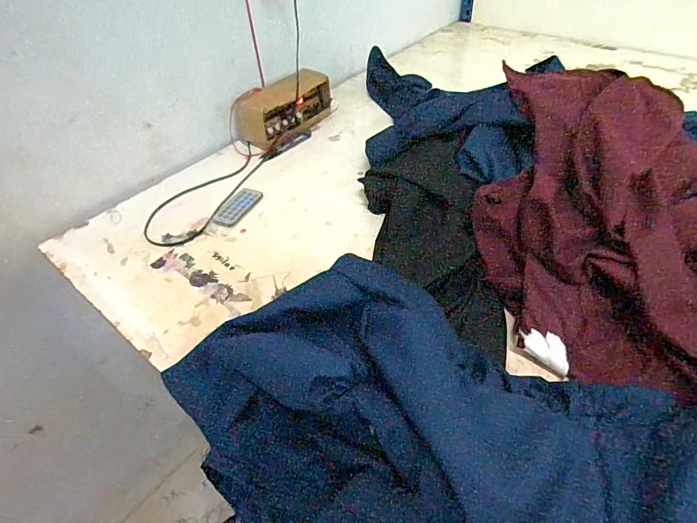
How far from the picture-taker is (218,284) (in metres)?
0.524

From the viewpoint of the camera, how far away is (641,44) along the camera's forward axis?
1.011 m

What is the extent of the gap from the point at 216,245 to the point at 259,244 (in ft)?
0.201

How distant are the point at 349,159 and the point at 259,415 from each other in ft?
1.489

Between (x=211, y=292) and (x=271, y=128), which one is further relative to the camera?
(x=271, y=128)

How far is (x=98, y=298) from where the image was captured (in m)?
0.519

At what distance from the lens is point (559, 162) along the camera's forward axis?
481mm

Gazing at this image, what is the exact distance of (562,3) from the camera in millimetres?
1047

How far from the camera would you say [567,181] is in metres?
0.467

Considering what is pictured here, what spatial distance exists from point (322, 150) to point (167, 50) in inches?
11.10

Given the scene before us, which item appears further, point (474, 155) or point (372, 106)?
point (372, 106)

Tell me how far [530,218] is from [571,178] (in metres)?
0.069

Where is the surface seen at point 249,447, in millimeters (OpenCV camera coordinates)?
(-90, 169, 372)

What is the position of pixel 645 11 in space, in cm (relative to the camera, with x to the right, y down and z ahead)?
(70.7, -59.4, 97.2)

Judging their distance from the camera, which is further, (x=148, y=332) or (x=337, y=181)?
(x=337, y=181)

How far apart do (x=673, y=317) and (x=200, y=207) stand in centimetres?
60.5

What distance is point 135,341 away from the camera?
47.4cm

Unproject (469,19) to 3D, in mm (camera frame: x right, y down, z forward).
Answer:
(340, -681, 1151)

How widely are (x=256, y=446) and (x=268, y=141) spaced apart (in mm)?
526

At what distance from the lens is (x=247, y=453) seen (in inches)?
14.58

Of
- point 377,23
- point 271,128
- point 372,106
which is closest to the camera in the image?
point 271,128

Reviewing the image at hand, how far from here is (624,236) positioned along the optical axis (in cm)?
41.1

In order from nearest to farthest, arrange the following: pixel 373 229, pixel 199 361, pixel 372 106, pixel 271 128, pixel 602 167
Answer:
1. pixel 199 361
2. pixel 602 167
3. pixel 373 229
4. pixel 271 128
5. pixel 372 106
